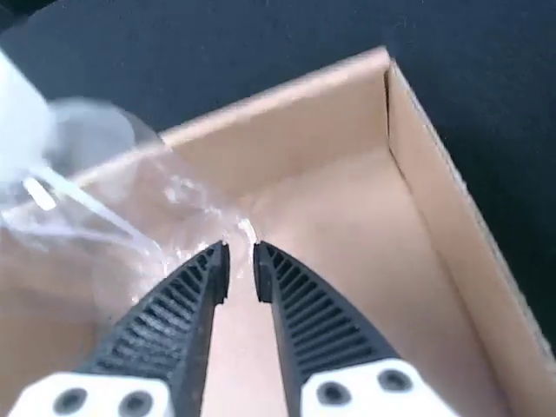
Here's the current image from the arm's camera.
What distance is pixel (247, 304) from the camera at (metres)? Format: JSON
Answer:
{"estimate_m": 0.163}
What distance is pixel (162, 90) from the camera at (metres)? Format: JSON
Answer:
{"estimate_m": 0.217}
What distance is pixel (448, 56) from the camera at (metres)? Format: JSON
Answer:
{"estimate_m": 0.169}
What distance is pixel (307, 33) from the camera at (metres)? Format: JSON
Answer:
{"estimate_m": 0.199}
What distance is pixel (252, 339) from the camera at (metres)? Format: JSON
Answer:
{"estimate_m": 0.157}
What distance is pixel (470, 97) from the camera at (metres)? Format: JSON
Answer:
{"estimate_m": 0.160}
